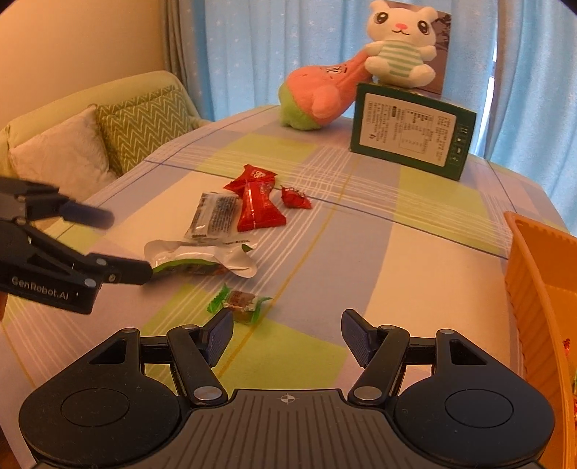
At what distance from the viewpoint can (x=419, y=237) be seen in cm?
27.9

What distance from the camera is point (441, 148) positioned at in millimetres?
380

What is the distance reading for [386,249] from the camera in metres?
0.264

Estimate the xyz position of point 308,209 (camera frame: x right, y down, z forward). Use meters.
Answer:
(0.023, -0.029, 0.315)

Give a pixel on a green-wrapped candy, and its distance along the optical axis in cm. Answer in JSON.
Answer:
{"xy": [239, 302], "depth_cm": 19.5}

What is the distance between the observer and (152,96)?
0.981 m

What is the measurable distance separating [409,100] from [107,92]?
1211mm

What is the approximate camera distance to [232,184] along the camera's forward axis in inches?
12.69

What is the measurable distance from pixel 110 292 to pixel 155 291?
4.9cm

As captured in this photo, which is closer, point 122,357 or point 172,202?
point 122,357

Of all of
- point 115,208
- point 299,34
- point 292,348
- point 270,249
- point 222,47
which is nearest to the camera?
point 292,348

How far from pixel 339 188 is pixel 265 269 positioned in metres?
0.166

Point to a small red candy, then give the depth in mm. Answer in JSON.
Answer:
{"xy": [295, 198], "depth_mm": 308}

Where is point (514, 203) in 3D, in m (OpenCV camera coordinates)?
(0.400, -0.062, 0.362)

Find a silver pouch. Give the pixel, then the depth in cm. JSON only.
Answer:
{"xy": [204, 258], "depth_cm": 21.9}

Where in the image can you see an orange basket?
(536, 289)

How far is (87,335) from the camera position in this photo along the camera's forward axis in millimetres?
173

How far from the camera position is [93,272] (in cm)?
12.5

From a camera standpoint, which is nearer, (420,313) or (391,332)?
(391,332)

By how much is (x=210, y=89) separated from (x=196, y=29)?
0.349m

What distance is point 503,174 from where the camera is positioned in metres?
0.464
